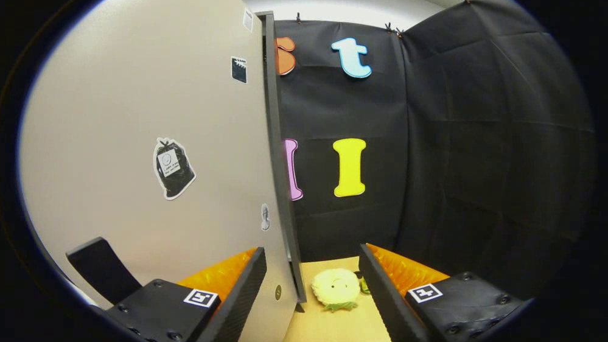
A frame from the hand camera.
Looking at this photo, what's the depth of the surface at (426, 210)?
~82.1 centimeters.
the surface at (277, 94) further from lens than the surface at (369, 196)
No.
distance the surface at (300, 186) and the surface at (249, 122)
~64.5 centimeters.
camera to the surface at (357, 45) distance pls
~81.6 centimeters.
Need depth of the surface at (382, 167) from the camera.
~92.8 centimeters.
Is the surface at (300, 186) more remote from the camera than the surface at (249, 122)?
Yes.
